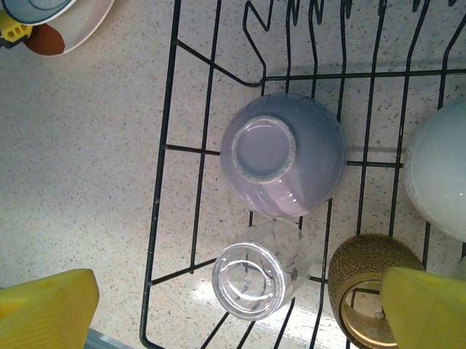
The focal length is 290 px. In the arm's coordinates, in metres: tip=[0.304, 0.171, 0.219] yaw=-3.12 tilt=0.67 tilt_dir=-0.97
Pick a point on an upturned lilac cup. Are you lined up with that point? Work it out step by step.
Upturned lilac cup: pixel (284, 153)
Spot straight below the gripper: (320, 228)
Error right in the picture ≈ -0.012 m
Error up in the picture ≈ 0.062 m
Picture right, in the arm's axes = (cos(yaw), sin(yaw)) = (cos(-3.12), sin(-3.12)) = (-1.000, -0.022)
Picture up, in the arm's axes = (-sin(yaw), cos(yaw)) = (0.022, -1.000)
Move = error right × picture right + error up × picture up = -0.012 × (-1.000, -0.022) + 0.062 × (0.022, -1.000) = (0.013, -0.062) m
Goal = tip + move = (0.304, 0.171) + (0.013, -0.062) = (0.317, 0.109) m
Distance to move = √(0.013² + (-0.062)²) = 0.063 m
Lined up (within 0.02 m)? 0.063 ≥ 0.02, so no
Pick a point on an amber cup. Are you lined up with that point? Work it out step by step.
Amber cup: pixel (364, 291)
Spot straight below the gripper: (320, 228)
Error right in the picture ≈ 0.037 m
Error up in the picture ≈ -0.055 m
Picture right, in the arm's axes = (cos(yaw), sin(yaw)) = (cos(-3.12), sin(-3.12)) = (-1.000, -0.022)
Picture up, in the arm's axes = (-sin(yaw), cos(yaw)) = (0.022, -1.000)
Move = error right × picture right + error up × picture up = 0.037 × (-1.000, -0.022) + (-0.055) × (0.022, -1.000) = (-0.038, 0.054) m
Goal = tip + move = (0.304, 0.171) + (-0.038, 0.054) = (0.266, 0.225) m
Distance to move = √((-0.038)² + 0.054²) = 0.066 m
Lined up (within 0.02 m)? 0.066 ≥ 0.02, so no
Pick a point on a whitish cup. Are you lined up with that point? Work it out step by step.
Whitish cup: pixel (440, 174)
Spot straight below the gripper: (320, 228)
Error right in the picture ≈ 0.087 m
Error up in the picture ≈ 0.043 m
Picture right, in the arm's axes = (cos(yaw), sin(yaw)) = (cos(-3.12), sin(-3.12)) = (-1.000, -0.022)
Picture up, in the arm's axes = (-sin(yaw), cos(yaw)) = (0.022, -1.000)
Move = error right × picture right + error up × picture up = 0.087 × (-1.000, -0.022) + 0.043 × (0.022, -1.000) = (-0.086, -0.045) m
Goal = tip + move = (0.304, 0.171) + (-0.086, -0.045) = (0.218, 0.126) m
Distance to move = √((-0.086)² + (-0.045)²) = 0.097 m
Lined up (within 0.02 m)? 0.097 ≥ 0.02, so no
